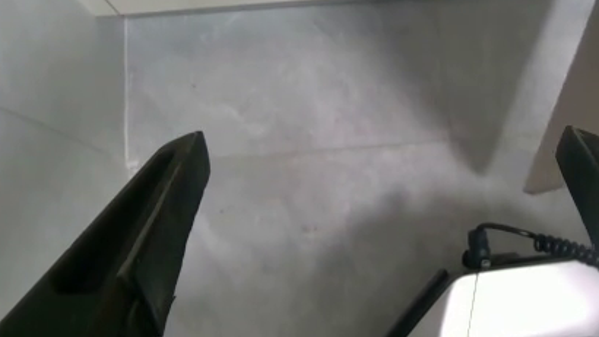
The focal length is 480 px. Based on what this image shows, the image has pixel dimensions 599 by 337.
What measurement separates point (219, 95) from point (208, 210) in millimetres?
197

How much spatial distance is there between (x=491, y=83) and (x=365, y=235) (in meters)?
0.34

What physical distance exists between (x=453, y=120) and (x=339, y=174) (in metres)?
0.22

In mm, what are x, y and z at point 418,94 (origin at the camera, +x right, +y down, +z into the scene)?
(208, -129, 815)

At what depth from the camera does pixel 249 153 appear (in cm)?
82.0

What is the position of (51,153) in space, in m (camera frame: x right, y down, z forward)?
(-0.304, -0.018, 0.629)

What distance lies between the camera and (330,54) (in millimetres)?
836

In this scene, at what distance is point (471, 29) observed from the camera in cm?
82.7

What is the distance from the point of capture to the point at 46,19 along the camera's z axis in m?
0.63

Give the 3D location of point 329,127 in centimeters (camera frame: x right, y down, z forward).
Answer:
(5.3, -7.0, 81.7)

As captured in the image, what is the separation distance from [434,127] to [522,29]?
24.6 cm

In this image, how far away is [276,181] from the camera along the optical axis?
0.81m

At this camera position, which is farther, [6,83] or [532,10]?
[532,10]

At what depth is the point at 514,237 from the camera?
76.2 centimetres

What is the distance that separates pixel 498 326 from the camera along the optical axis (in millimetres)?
518

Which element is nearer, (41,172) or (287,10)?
(41,172)

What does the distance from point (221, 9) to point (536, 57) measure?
56.3 centimetres

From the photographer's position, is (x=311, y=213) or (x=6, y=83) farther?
(x=311, y=213)

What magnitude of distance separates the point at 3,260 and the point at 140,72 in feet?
1.36

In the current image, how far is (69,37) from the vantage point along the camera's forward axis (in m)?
0.69

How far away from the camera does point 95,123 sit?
2.453 ft
